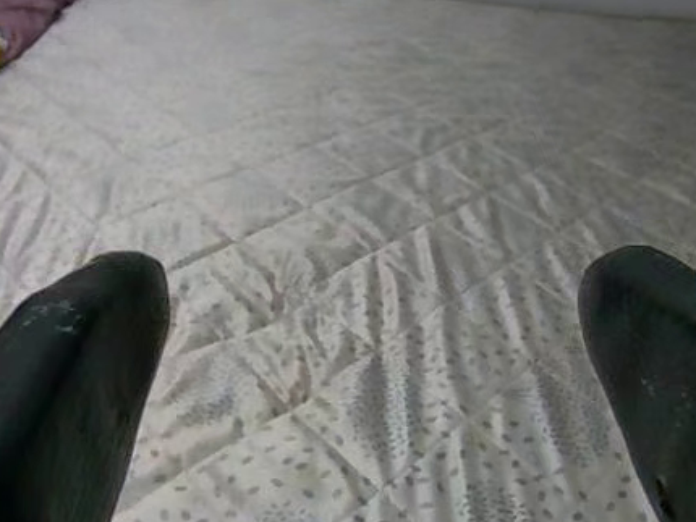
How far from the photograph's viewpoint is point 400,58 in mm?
969

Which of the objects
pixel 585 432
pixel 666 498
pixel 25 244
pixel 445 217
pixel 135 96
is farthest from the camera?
pixel 135 96

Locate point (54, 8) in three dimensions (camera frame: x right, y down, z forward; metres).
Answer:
(-0.431, -0.371, 0.950)

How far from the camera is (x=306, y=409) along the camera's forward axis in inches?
19.46

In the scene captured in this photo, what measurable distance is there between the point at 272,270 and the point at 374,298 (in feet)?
0.316

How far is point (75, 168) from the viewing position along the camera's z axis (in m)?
0.692

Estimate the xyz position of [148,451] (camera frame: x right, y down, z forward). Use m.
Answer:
(-0.138, 0.132, 0.456)

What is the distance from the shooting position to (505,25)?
1117 millimetres

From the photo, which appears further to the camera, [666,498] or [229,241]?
[229,241]

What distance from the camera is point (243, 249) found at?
623 mm

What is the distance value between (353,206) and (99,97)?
14.31 inches

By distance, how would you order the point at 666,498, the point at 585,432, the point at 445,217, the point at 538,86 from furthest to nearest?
the point at 538,86 > the point at 445,217 > the point at 585,432 > the point at 666,498

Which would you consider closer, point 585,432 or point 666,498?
point 666,498

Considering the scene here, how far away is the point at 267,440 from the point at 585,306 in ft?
1.307

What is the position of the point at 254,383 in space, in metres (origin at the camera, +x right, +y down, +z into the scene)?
(-0.072, 0.094, 0.508)

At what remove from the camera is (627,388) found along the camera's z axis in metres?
0.091

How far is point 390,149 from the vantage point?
78.2 centimetres

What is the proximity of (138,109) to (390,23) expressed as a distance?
1.537ft

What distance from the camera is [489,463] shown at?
18.74 inches

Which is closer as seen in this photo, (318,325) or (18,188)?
(318,325)

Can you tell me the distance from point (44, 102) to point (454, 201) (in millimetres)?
501

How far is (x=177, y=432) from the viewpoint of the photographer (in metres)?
0.469

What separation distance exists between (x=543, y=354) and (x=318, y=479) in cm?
22.5
